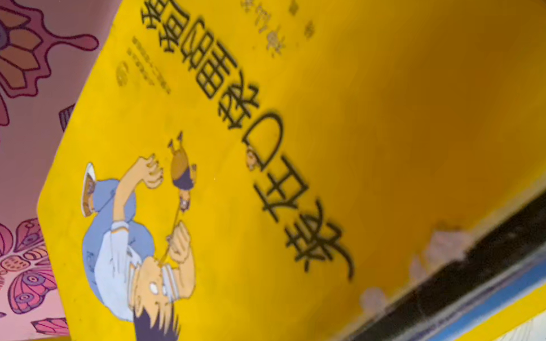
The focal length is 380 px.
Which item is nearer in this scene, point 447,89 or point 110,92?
point 447,89

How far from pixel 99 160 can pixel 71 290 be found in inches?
2.67

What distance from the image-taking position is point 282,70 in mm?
97

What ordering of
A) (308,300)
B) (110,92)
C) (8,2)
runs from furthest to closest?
1. (8,2)
2. (110,92)
3. (308,300)

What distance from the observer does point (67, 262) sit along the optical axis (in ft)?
0.656

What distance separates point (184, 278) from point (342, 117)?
0.076m

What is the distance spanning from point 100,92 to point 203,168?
7.9 centimetres

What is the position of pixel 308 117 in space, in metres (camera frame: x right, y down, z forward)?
(0.009, -0.011, 0.090)

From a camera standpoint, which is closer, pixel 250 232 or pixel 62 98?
pixel 250 232

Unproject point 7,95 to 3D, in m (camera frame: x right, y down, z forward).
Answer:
(-0.218, -0.057, 0.349)

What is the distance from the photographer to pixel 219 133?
116 millimetres

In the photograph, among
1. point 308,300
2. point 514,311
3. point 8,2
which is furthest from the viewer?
point 8,2

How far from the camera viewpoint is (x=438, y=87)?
66 mm

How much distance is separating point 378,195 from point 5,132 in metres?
0.398

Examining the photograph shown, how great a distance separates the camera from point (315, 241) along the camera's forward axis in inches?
3.38

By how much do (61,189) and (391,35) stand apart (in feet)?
0.613

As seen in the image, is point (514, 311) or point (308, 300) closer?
point (308, 300)

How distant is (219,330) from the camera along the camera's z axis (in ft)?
0.367

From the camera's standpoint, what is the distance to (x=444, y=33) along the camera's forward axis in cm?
6.5

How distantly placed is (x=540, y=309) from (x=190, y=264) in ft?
0.693

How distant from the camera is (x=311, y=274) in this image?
8.6 centimetres

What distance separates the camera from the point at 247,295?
0.103 meters

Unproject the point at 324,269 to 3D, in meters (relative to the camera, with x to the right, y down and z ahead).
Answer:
(0.012, 0.021, 0.083)
